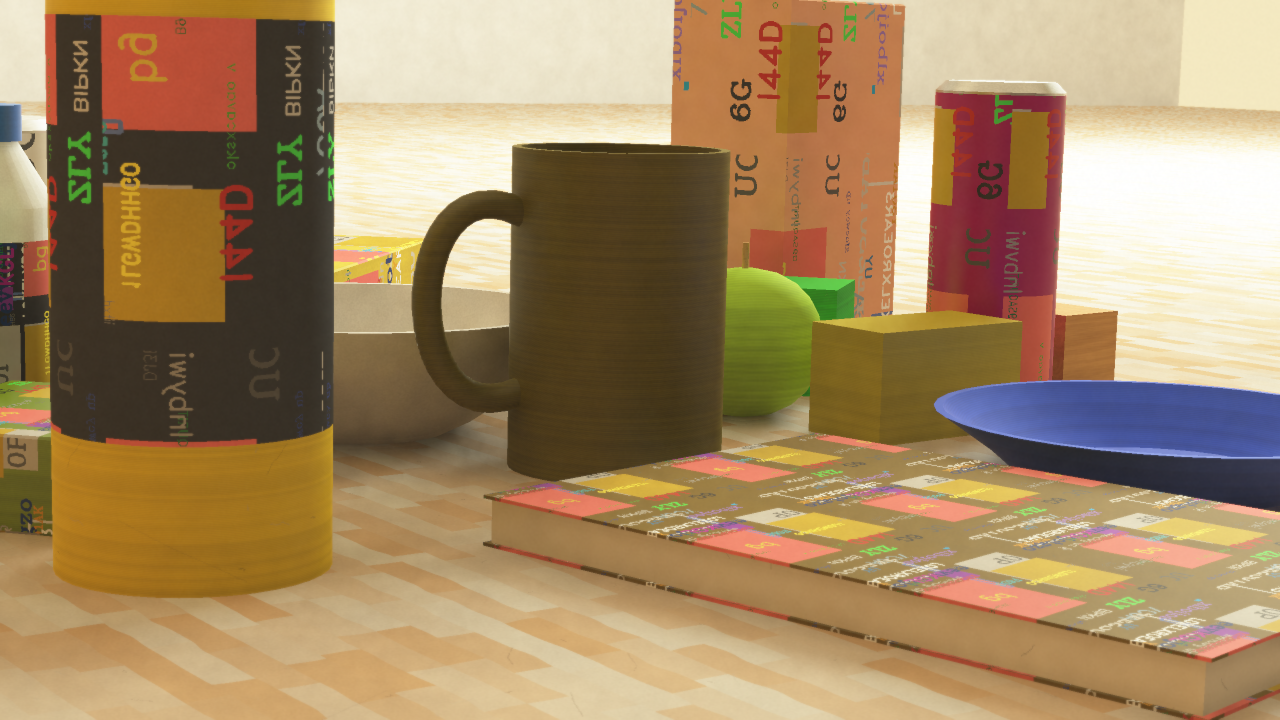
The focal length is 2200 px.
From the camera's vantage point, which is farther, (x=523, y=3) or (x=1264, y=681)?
(x=523, y=3)

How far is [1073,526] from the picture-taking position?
0.616m

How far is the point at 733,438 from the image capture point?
0.826 m

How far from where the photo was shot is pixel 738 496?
646 millimetres

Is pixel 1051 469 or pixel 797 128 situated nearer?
pixel 1051 469

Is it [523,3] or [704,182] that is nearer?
[704,182]

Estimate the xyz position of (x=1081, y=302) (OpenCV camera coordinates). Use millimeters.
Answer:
(261, -34, 1301)

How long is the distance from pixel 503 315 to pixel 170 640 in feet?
1.157

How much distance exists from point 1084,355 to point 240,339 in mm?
479

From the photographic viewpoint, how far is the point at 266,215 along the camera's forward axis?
0.568 metres

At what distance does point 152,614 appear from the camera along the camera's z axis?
1.828ft

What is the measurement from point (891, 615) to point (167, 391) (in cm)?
19.3

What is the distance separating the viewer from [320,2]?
0.578 metres

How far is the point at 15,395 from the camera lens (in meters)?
0.706

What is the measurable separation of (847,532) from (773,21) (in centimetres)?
41.1

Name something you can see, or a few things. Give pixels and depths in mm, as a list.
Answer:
- block (904, 372): 818 mm
- can (998, 207): 881 mm

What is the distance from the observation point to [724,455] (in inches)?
27.94

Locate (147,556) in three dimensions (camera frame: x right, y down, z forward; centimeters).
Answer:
(-12.8, 5.1, 57.2)
